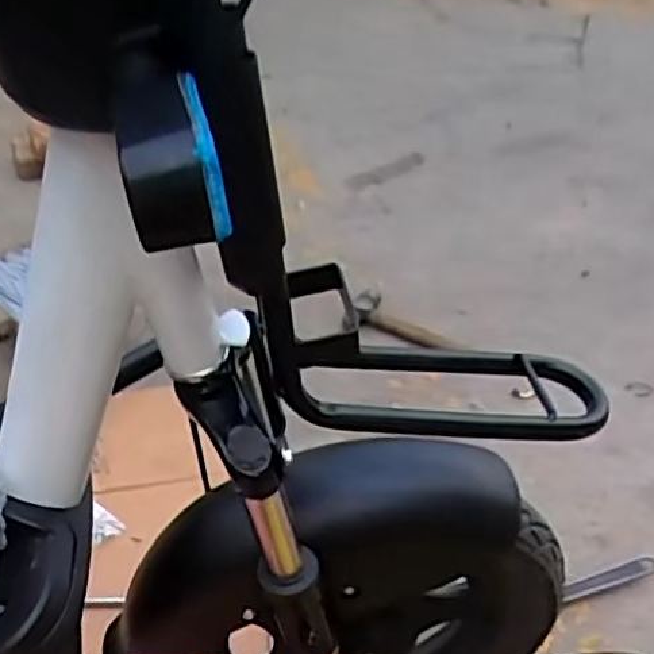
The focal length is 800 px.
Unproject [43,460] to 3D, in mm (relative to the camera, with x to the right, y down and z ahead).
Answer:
(-178, 83, 478)

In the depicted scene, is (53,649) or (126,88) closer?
(126,88)

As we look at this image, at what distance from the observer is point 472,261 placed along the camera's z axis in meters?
1.54

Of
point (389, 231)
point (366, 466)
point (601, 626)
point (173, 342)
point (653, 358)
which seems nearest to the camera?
point (173, 342)

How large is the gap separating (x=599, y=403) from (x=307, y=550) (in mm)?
217

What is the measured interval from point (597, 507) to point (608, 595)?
15.1cm

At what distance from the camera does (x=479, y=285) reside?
1505 millimetres

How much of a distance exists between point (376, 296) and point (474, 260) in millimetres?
237

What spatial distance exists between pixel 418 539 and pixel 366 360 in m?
0.14

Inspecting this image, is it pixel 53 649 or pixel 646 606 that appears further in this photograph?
pixel 646 606

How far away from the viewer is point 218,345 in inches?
17.85

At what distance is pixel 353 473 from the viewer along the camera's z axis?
56.6 centimetres

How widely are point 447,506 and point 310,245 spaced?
3.296 ft

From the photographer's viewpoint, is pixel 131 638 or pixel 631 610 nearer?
pixel 131 638

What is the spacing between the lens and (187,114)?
9.54 inches

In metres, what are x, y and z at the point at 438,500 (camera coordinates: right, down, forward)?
(0.079, 0.126, 0.576)

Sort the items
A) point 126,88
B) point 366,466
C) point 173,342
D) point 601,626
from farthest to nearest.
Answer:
point 601,626 > point 366,466 > point 173,342 > point 126,88

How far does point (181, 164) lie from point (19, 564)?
1.102 ft

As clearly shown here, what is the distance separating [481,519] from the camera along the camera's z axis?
1.901 feet

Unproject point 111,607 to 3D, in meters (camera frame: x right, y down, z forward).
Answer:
(-0.243, 0.316, 0.847)

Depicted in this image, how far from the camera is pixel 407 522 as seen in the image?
0.56 metres

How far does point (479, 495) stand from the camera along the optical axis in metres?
0.59

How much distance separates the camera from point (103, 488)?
98.6 centimetres
